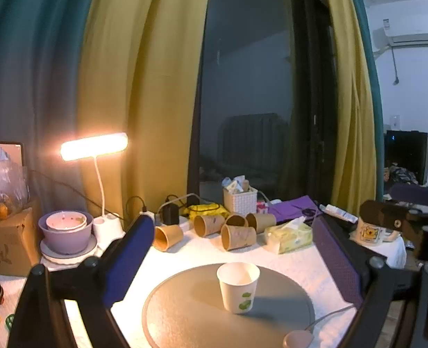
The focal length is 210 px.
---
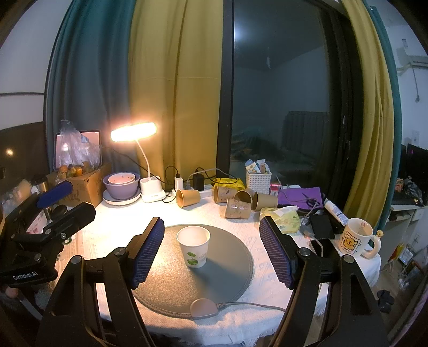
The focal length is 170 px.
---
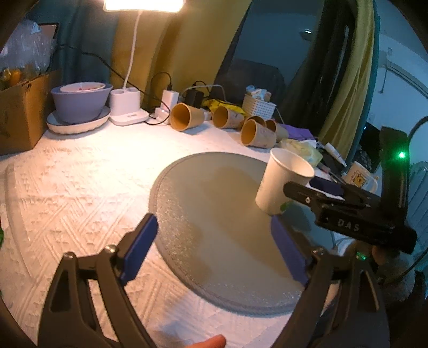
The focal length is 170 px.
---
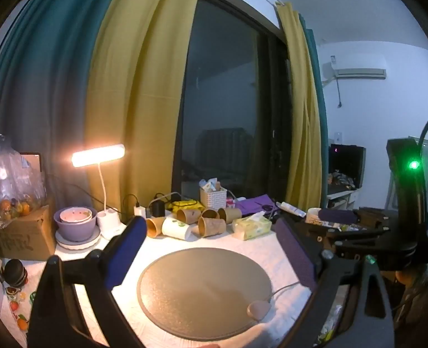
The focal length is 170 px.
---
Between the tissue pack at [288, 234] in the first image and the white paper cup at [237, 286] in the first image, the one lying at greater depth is the tissue pack.
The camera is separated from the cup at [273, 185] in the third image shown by 20.3 centimeters.
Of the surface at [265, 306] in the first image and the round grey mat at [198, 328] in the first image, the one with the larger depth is the surface at [265, 306] in the first image.
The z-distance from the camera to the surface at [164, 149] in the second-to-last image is 30.5 centimeters.
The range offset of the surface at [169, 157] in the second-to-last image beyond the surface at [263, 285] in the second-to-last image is 15.1 centimeters.
